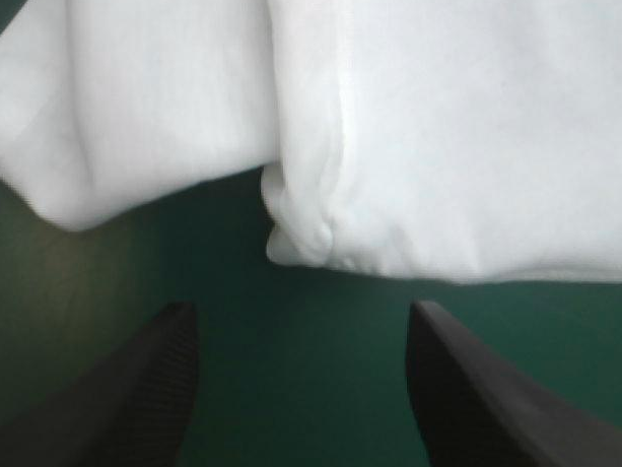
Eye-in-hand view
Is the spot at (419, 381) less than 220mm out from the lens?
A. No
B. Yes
B
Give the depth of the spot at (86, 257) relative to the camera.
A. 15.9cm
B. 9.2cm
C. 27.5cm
A
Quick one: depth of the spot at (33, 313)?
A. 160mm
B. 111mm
A
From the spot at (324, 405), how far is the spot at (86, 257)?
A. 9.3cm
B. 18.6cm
A
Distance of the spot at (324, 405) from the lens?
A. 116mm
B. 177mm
B
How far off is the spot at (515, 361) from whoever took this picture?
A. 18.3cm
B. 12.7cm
A
